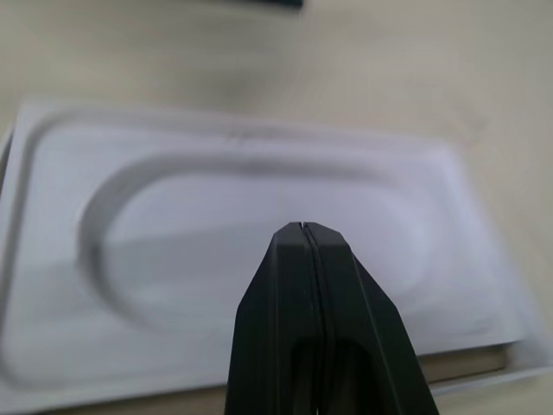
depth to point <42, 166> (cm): 11
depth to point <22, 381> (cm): 8
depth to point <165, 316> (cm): 9
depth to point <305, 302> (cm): 6
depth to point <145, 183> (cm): 11
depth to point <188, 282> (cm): 10
